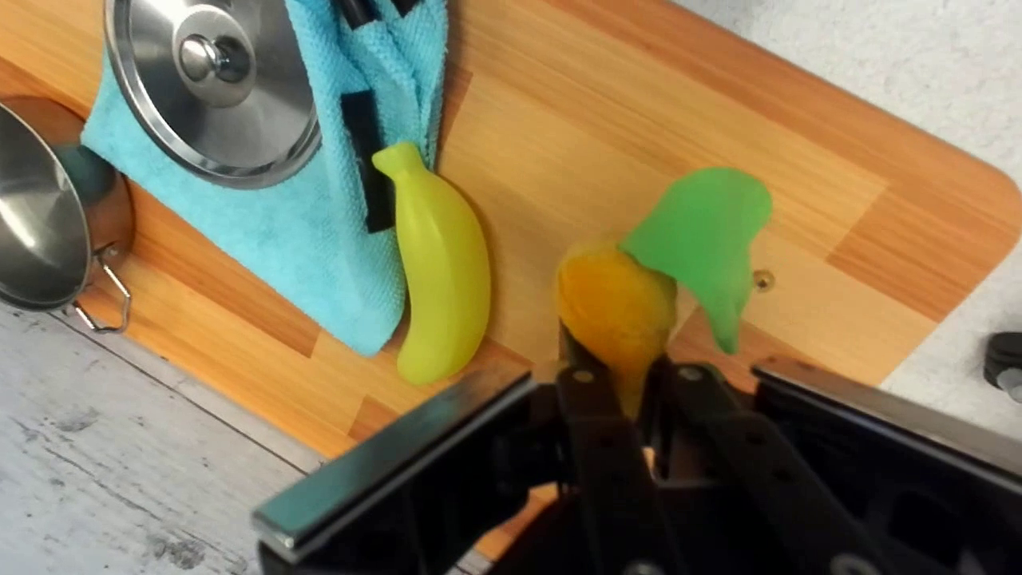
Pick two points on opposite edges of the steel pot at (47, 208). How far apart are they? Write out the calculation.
Real size ≈ 8.3 cm
Edge pixels: (67, 109), (67, 305)
Apparent size = 305 - 109 = 196 px
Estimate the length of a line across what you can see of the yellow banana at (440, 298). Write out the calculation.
Real size ≈ 8.0 cm
Edge pixels: (425, 169), (450, 375)
Apparent size = √((450 - 425)² + (375 - 169)²) = 208 px
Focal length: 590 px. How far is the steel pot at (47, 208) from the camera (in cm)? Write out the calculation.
Depth = focal length × real size / apparent size = 590 × 8.3 / 196 = 25.0 cm
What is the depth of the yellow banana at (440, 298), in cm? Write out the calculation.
Depth = focal length × real size / apparent size = 590 × 8.0 / 208 = 22.7 cm
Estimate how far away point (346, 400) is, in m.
0.269
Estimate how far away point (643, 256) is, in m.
0.141
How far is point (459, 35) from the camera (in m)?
0.198
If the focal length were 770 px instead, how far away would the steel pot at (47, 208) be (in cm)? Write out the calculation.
Depth = focal length × real size / apparent size = 770 × 8.3 / 196 = 32.6 cm
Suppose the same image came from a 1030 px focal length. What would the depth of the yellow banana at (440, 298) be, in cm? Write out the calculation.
Depth = focal length × real size / apparent size = 1030 × 8.0 / 208 = 39.6 cm
